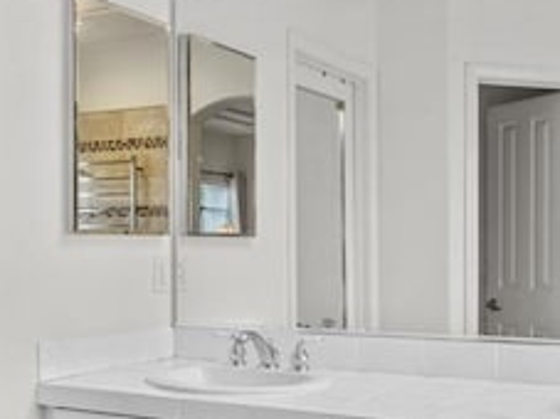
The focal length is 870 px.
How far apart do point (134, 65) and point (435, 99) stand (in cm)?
92

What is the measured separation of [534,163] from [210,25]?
3.72 ft

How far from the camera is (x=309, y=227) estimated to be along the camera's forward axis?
103 inches

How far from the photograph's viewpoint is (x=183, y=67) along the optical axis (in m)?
2.85

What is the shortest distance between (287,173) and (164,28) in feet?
2.06

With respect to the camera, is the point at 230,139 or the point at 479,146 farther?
the point at 230,139

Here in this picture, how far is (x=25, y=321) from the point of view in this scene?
2.28 metres

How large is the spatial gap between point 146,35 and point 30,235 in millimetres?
782

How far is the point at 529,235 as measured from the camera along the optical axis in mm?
2250

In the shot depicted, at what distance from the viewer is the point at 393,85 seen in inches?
98.4

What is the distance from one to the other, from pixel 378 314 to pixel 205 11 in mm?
1112

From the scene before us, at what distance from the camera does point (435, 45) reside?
2437 millimetres

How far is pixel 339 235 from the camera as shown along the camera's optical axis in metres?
2.55

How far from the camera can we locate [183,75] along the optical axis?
9.36ft

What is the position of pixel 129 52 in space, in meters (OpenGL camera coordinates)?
(-0.45, 0.46, -2.67)

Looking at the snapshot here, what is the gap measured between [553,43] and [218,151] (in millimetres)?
1077

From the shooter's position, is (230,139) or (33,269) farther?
(230,139)

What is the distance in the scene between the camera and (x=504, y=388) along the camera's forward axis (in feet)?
7.07

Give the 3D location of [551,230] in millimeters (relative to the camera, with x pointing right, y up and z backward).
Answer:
(708, -56, -2225)

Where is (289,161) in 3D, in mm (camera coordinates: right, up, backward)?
(34, 143, -2662)
